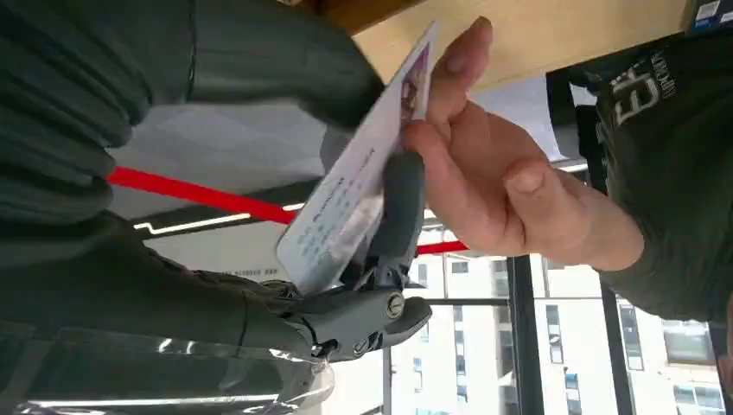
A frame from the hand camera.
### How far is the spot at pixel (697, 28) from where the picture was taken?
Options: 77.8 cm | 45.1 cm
45.1 cm

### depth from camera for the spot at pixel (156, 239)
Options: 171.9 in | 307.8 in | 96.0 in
171.9 in

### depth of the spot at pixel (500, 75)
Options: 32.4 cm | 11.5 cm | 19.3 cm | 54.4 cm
54.4 cm

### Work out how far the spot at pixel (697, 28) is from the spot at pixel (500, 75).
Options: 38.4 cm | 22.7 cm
22.7 cm

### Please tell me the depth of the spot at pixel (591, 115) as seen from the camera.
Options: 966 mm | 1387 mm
966 mm

